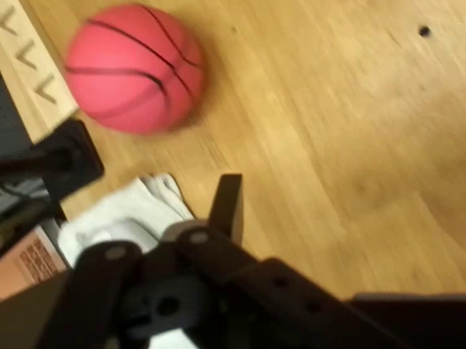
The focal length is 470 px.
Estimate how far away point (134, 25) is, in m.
0.374
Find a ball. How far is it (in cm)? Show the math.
Location: (135, 76)
Edges: (69, 49), (203, 88)
Size in the image = sqrt((203 - 69)^2 + (88 - 49)^2) = 140 px
Real size: about 11.3 cm
Depth = focal length * real size / size in the image = 470 * 11.3 / 140 = 37.9 cm
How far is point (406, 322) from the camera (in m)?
0.089
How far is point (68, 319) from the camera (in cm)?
8.7
